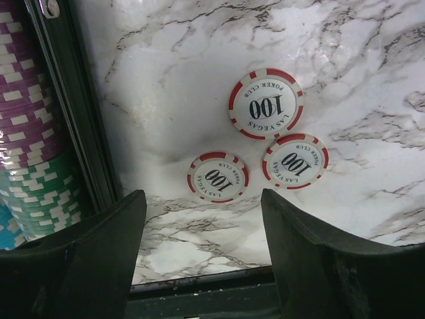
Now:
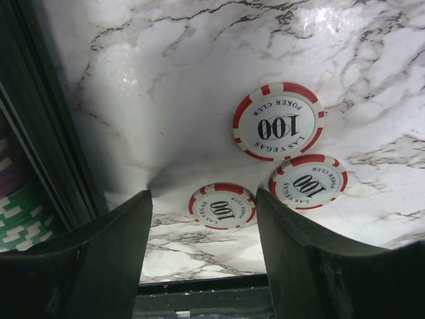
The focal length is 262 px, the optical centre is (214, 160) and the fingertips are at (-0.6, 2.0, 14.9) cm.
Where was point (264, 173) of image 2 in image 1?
[257, 153]
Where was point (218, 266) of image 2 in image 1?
[224, 257]
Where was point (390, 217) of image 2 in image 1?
[377, 195]
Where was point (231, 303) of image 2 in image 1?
[240, 305]
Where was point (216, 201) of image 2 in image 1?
[219, 183]
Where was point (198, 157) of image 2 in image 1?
[201, 139]
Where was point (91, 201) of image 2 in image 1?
[111, 183]
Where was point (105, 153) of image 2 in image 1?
[124, 139]
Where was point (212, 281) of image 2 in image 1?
[221, 278]
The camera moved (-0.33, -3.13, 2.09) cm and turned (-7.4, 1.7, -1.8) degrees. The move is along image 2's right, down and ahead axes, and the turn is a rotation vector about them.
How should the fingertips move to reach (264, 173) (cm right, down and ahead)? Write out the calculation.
Match in image 1: (257, 153)
Lens distortion: small
Without the rotation = (257, 153) rotated by (7.4, -1.7, 1.8) degrees = (250, 120)
Disparity in y = 120 − 173 = -53 px
Pixels from centre = 120 − 160 = -40 px
Depth = (focal length × move down − pixels from centre × move ahead) / disparity = (262 × (-3.13) − (-40) × 2.09) / (-53) = (-820.06 − (-83.6)) / (-53) = -736.46 / (-53) = 13.9 cm
Right of the camera = (x − centre x) × depth / focal length = (264 − 214) × 13.9 / 262 = 2.7 cm
Down from the camera = (y − centre y) × depth / focal length = (173 − 160) × 13.9 / 262 = 0.7 cm
From the fingertips = (right, down, depth) − fingertips = (2.7, 0.7, 13.9) − (-0.6, 2.0, 14.9) = (3.3, -1.3, -1.0) cm
Between the fingers? maybe
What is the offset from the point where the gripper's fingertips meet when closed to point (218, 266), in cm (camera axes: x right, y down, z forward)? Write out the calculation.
Match in image 1: (224, 257)
Lens distortion: small
Without the rotation = (224, 257) rotated by (7.4, -1.7, 1.8) degrees = (214, 220)
Disparity in y = 220 − 266 = -46 px
Pixels from centre = 220 − 160 = 60 px
Depth = (focal length × move down − pixels from centre × move ahead) / disparity = (262 × (-3.13) − 60 × 2.09) / (-46) = (-820.06 − 125.4) / (-46) = -945.46 / (-46) = 20.6 cm
Right of the camera = (x − centre x) × depth / focal length = (218 − 214) × 20.6 / 262 = 0.3 cm
Down from the camera = (y − centre y) × depth / focal length = (266 − 160) × 20.6 / 262 = 8.3 cm
From the fingertips = (right, down, depth) − fingertips = (0.3, 8.3, 20.6) − (-0.6, 2.0, 14.9) = (0.9, 6.3, 5.7) cm
Between the fingers? no
